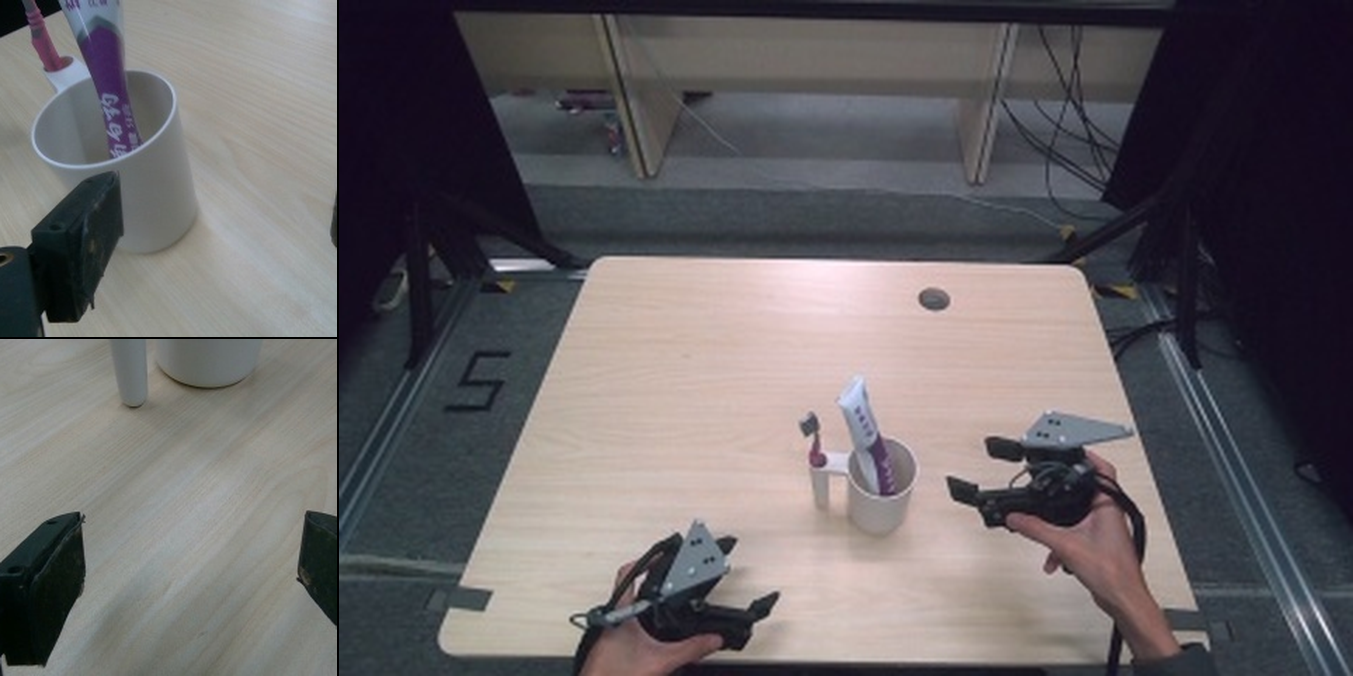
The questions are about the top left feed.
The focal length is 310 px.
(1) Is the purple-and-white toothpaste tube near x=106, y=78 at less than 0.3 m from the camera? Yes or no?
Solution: yes
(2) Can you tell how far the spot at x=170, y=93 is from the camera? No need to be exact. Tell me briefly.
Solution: Close to 0.17 m.
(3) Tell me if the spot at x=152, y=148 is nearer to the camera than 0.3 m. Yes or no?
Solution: yes
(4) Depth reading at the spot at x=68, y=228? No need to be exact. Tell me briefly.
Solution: I'd estimate 0.07 m.
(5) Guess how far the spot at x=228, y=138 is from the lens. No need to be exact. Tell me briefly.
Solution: I'd say 0.26 m.
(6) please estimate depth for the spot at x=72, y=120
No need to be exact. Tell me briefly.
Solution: Depth: 0.19 m.
